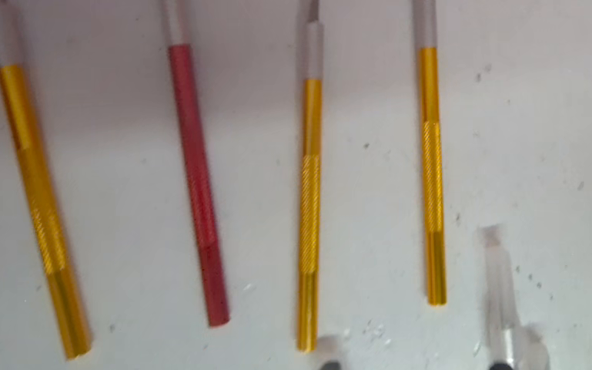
[request] What's the camera depth reading for pixel (326, 15) in millimetres? Just the number.
[reply] 196
[request] How far away from the viewer does pixel (475, 26) sit in millimetres? Just the number.
[reply] 196
[request] Is the camera more than 100 mm away from pixel (566, 156)?
[reply] Yes.
[request] From this vantage point, how far off is pixel (466, 36) in millimetres? Just the number.
[reply] 196
[request] Less than 130 mm from the camera: is that where pixel (177, 56) is?
[reply] No.
[request] From where this photo was taken, how far away is pixel (287, 32) in millimetres? Just the number.
[reply] 197
[request] How far does pixel (475, 26) sit from pixel (326, 15) in millimetres? Just the number.
[reply] 61
[request] Distance of pixel (267, 108) from the lens in millimetres? Just the number.
[reply] 199
